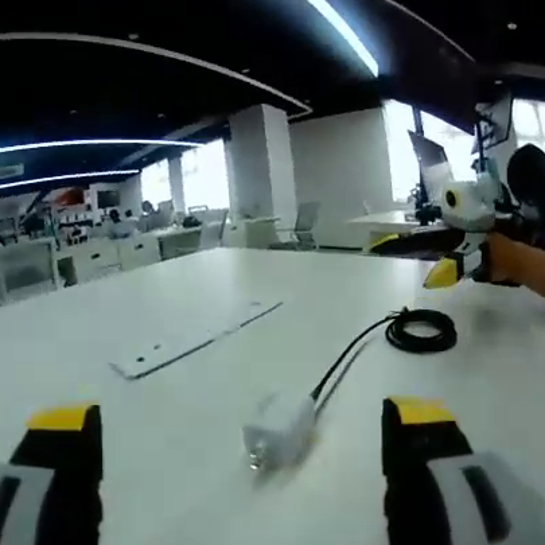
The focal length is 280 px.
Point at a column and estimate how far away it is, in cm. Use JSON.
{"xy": [263, 167], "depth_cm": 416.1}
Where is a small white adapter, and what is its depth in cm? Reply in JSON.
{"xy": [277, 433], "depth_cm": 15.9}
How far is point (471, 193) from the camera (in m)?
0.257
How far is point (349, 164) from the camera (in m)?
4.471
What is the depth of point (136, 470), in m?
0.166
